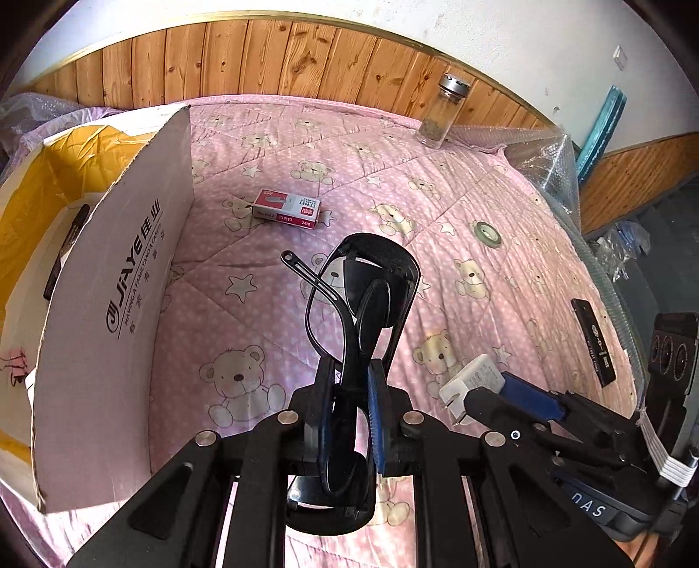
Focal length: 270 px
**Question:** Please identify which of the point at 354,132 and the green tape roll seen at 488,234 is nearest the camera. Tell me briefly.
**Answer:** Going with the green tape roll seen at 488,234.

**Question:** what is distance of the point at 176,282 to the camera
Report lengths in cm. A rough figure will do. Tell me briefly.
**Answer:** It's about 21 cm away.

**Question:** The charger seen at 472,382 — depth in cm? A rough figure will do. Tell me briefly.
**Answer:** 15 cm, roughly.

